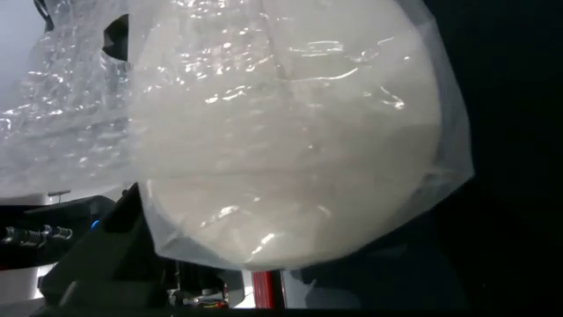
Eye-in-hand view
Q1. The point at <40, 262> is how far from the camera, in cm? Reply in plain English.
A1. The distance from the camera to the point at <40, 262> is 34.6 centimeters.

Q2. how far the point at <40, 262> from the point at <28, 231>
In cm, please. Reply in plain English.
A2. The point at <28, 231> lies at a distance from the point at <40, 262> of about 4.1 centimeters.

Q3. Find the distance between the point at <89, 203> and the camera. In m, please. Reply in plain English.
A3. The point at <89, 203> sits 0.368 meters from the camera.

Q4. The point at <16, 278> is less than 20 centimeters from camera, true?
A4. No

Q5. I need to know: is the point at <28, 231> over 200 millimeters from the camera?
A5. Yes

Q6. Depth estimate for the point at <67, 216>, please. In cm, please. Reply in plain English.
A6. The z-distance from the camera to the point at <67, 216> is 36.9 centimeters.

